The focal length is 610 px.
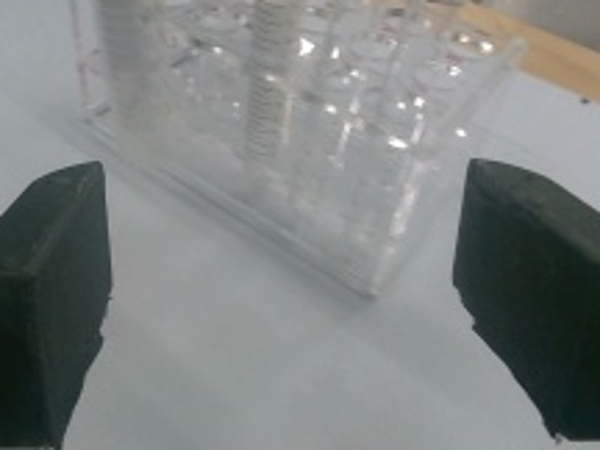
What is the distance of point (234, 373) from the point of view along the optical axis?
196 millimetres

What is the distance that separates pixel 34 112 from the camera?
26.7 cm

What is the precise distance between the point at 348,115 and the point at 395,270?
0.246 feet

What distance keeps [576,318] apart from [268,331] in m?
0.139

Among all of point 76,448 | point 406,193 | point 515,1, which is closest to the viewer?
point 76,448

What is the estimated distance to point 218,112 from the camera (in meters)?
0.221

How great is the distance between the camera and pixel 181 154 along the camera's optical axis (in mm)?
247

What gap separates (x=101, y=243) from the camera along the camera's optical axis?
0.094m

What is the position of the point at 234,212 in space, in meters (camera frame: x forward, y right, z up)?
(0.243, -0.027, 0.005)

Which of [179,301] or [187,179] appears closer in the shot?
[179,301]

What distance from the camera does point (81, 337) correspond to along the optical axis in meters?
0.084

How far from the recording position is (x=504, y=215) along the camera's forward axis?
0.304 ft

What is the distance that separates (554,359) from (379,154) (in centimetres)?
11.2

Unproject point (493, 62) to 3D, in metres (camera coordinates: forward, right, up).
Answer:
(0.208, 0.064, 0.055)

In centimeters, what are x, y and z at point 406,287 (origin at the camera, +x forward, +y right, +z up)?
(23.1, 3.9, -2.3)

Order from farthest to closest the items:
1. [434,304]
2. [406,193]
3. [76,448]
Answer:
[434,304], [406,193], [76,448]

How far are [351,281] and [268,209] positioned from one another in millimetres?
42

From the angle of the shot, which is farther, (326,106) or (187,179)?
(187,179)

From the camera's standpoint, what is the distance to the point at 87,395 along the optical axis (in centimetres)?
18.2

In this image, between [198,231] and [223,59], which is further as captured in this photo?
[198,231]

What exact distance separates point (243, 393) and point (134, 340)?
0.040 metres

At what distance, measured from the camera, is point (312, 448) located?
0.184 meters

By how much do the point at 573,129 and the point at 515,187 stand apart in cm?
24.6
